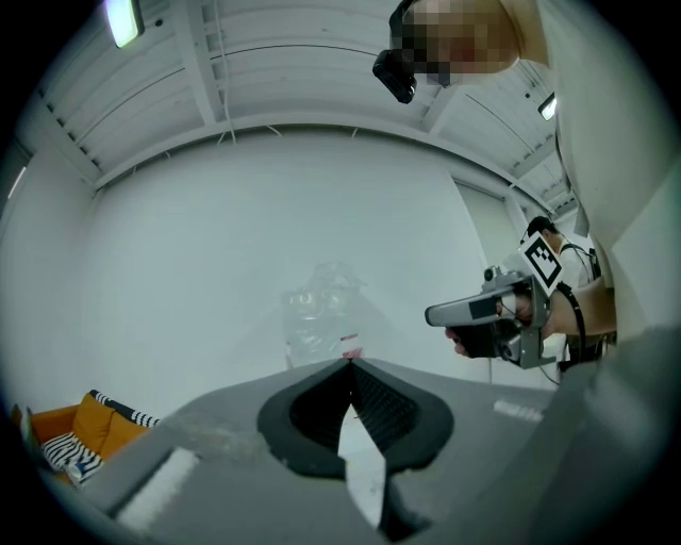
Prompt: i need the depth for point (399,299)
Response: 85.4 centimeters.

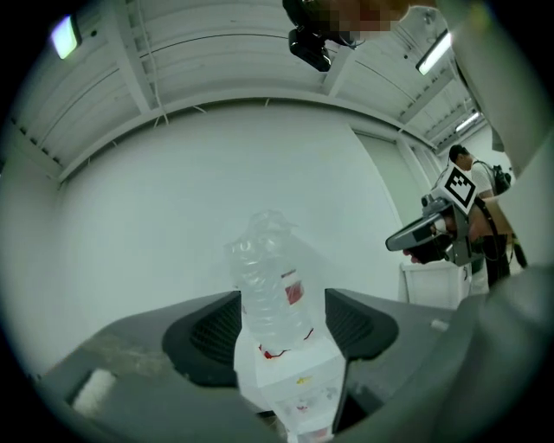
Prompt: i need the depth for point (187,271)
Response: 65.2 centimeters.

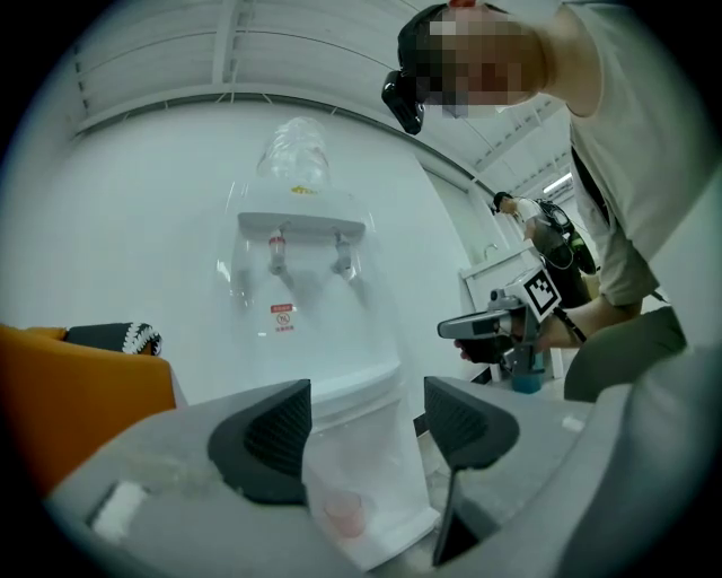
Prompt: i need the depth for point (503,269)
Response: 87.9 centimeters.

